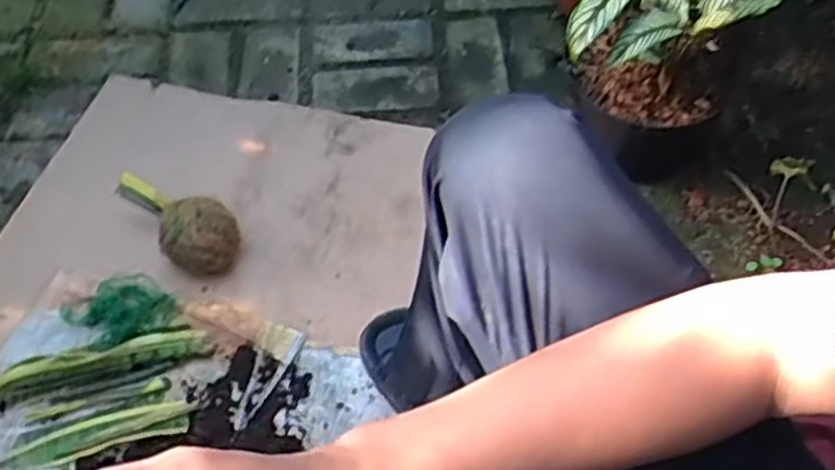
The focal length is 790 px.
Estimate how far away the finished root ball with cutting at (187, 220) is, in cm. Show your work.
Endpoints: (116, 192), (240, 229)
Real size ≈ 15.8 cm
Apparent size = sqrt((240 - 116)^2 + (229 - 192)^2) = 129 px
Depth = focal length * real size / apparent size = 790 * 15.8 / 129 = 96.8 cm
